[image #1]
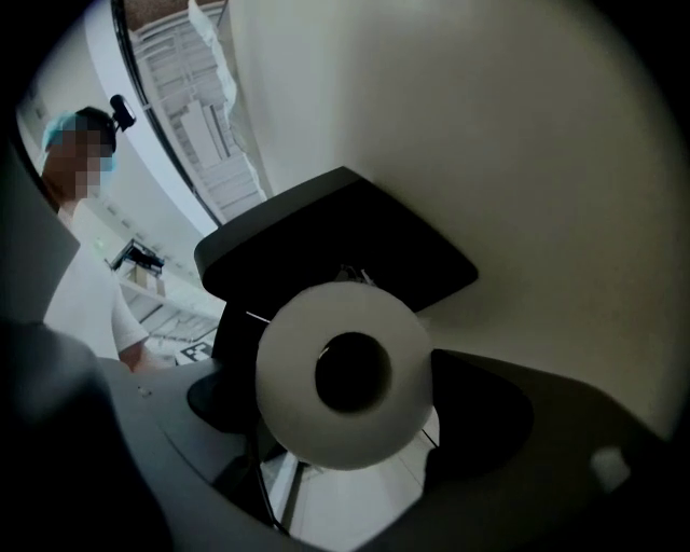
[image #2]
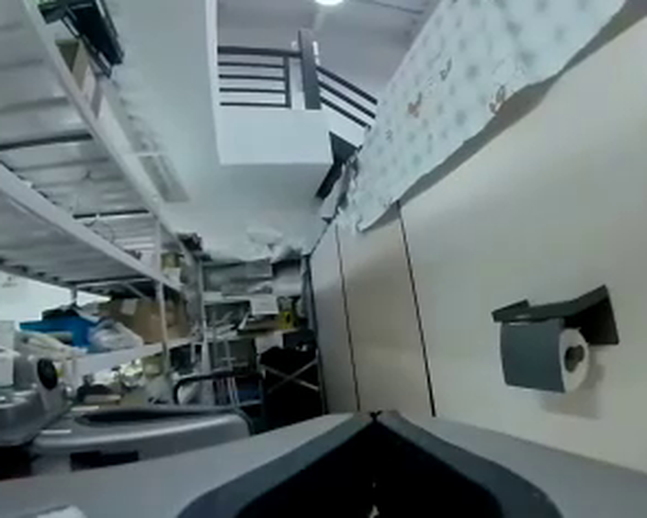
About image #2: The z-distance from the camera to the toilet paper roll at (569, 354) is 407 millimeters.
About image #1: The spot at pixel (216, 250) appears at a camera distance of 63 millimeters.
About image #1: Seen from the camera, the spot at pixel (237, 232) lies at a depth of 68 millimeters.
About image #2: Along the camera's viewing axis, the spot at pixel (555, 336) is 390 millimeters out.
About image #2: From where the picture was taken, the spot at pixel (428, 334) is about 969 millimeters away.
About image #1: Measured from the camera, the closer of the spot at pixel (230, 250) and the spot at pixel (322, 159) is the spot at pixel (230, 250).
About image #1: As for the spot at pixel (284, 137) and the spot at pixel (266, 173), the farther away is the spot at pixel (266, 173).
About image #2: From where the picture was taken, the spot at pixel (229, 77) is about 3220 millimeters away.
